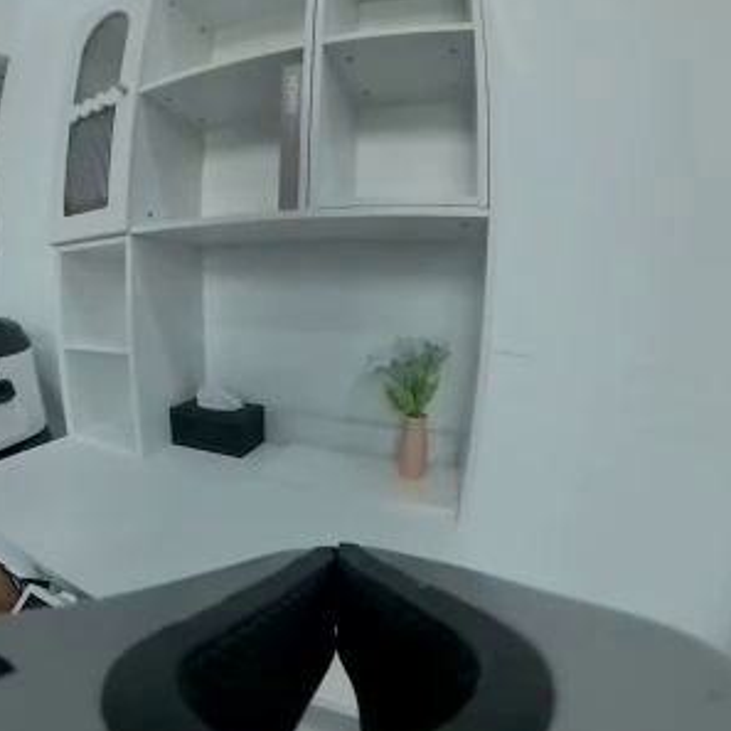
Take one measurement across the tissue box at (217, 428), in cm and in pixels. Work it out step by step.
Actual span: about 23.1 cm
Opposite edges: (172, 425), (265, 432)
Apparent span = sqrt((265 - 172)^2 + (432 - 425)^2) = 93 px
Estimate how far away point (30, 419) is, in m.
1.05
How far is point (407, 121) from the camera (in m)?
0.71
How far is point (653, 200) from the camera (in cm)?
58.7
